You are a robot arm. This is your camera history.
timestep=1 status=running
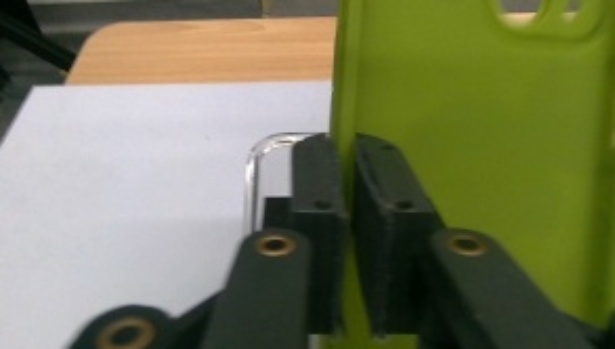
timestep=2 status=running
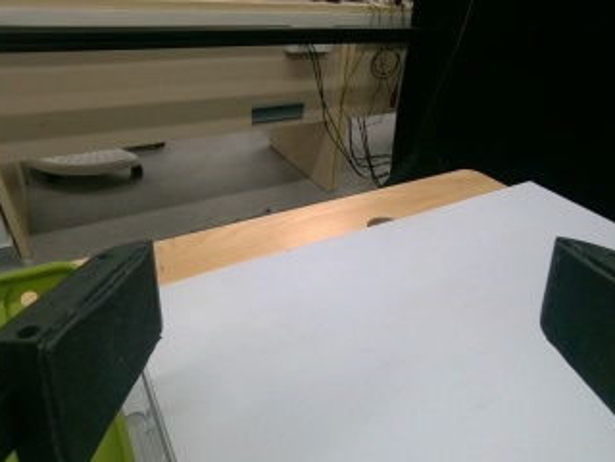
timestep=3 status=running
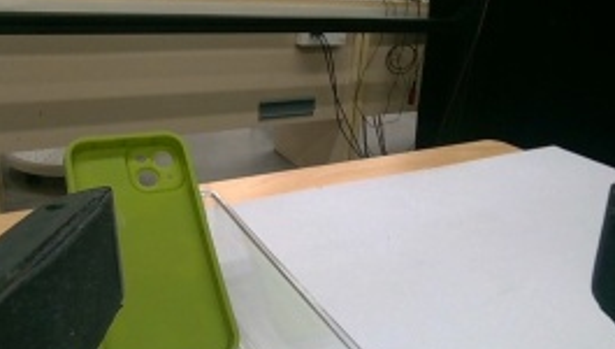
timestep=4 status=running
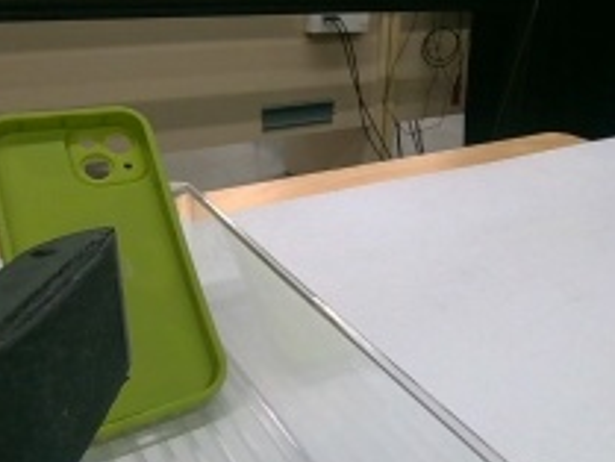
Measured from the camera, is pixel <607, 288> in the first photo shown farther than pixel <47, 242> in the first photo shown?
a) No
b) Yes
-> a
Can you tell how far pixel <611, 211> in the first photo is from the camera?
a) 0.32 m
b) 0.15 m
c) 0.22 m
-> b
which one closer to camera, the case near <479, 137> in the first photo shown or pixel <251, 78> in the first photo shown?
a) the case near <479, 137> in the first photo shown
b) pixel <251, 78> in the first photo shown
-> a
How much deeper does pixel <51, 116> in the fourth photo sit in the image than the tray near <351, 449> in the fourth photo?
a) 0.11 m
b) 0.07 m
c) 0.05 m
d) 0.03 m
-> c
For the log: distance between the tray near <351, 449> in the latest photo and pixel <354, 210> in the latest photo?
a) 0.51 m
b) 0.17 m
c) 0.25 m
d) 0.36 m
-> c
